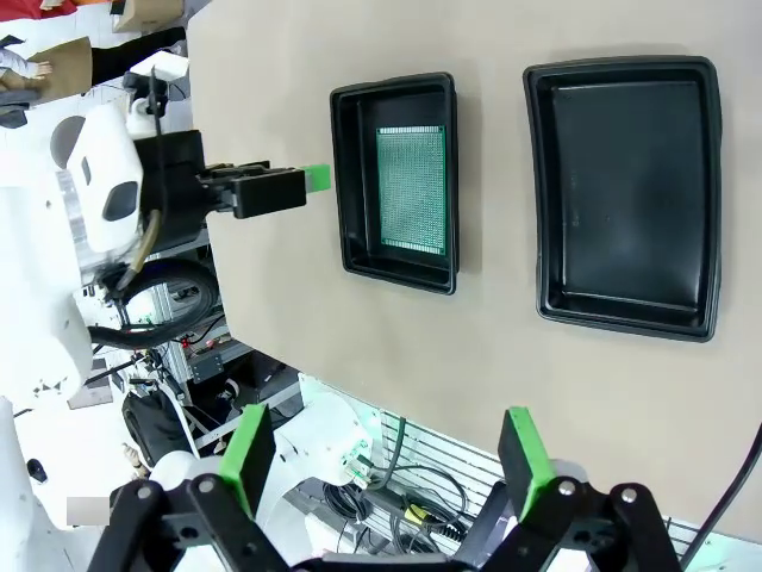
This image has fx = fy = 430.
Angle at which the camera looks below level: 44°
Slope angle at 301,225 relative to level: 0°
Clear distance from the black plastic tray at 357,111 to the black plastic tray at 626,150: 61 millimetres
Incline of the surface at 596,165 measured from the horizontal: 0°
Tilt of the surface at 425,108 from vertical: 89°
